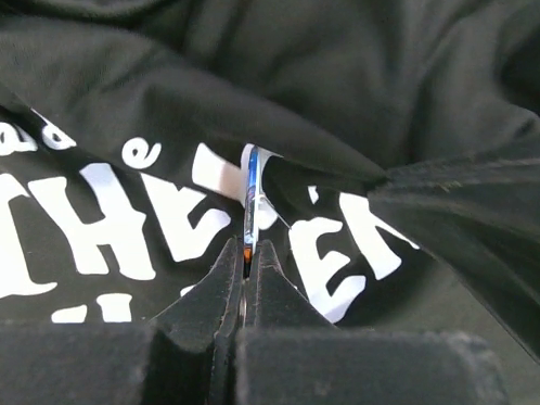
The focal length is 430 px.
> Can you tell how far the spot at pixel (193, 256) is from the camera? (Unit: inches)
6.2 inches
> Can you tell me which is farther away, the spot at pixel (129, 332) or the spot at pixel (313, 55)?
the spot at pixel (313, 55)
> What's the distance to the spot at pixel (501, 24) from the camera position? (Unit: inches)
6.6 inches
> Which is at a greater distance from the camera, the spot at pixel (248, 251) or the spot at pixel (202, 235)?
the spot at pixel (202, 235)
> What's the z-distance of the spot at pixel (311, 17) from the camera? (Unit: inches)
5.6 inches
